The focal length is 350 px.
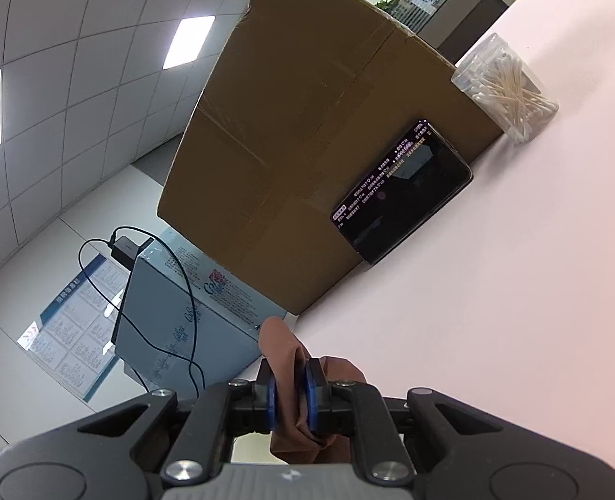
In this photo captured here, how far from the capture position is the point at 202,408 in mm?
74

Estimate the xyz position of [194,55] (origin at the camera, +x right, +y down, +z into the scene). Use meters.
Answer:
(-1.098, -1.995, 3.021)

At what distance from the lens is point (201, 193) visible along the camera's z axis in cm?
48.2

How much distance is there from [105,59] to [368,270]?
8.243ft

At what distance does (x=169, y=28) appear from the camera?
2.291m

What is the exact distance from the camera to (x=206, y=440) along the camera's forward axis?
61 mm

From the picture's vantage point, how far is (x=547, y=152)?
0.692ft

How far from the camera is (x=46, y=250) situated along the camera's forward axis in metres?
2.575

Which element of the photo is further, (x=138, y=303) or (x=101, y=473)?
(x=138, y=303)

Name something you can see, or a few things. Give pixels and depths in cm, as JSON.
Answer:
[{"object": "brown cloth", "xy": [288, 373], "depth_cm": 11.0}]

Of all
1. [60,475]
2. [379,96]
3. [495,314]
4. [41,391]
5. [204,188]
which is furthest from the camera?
[41,391]

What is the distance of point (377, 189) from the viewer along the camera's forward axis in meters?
0.376

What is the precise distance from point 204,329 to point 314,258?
287mm

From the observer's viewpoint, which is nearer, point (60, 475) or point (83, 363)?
point (60, 475)

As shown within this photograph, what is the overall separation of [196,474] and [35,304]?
10.547 feet

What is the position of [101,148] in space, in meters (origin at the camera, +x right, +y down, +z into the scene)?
(-1.893, -0.992, 2.768)

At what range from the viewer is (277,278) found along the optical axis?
532 mm

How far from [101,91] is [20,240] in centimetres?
149.0
